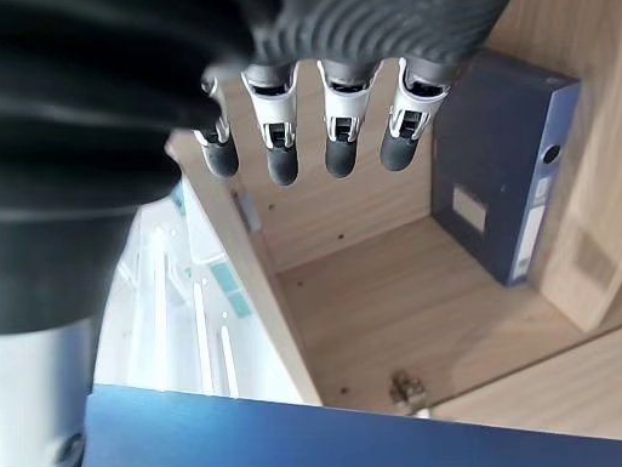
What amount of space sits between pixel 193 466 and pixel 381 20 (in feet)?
0.436

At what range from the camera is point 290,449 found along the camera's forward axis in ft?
0.414

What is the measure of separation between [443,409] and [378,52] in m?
0.510

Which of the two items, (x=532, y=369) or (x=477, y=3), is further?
(x=532, y=369)

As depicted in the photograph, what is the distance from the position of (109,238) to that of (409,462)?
4.60 inches

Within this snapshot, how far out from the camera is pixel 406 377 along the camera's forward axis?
523mm

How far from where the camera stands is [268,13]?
2.46 inches

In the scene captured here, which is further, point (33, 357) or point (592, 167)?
point (592, 167)

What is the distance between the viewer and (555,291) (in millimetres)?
570

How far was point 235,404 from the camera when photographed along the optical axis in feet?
0.472

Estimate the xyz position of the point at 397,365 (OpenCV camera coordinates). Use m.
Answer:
(0.117, 0.183, 0.536)

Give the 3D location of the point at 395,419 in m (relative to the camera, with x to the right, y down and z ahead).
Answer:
(0.030, 0.067, 0.140)

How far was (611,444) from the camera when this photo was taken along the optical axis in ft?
0.456

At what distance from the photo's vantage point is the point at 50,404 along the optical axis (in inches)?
2.83

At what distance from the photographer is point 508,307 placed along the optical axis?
58.4 cm

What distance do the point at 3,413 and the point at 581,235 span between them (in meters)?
0.583

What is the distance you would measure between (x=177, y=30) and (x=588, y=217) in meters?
0.552

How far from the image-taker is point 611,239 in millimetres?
471

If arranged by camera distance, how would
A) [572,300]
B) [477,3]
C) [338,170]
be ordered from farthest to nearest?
[572,300] → [338,170] → [477,3]

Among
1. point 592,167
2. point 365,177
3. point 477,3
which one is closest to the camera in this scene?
point 477,3

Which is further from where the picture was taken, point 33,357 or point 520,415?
point 520,415

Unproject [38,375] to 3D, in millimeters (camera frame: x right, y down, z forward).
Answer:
(-52, 27, 67)

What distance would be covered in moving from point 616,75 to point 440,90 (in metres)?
0.380
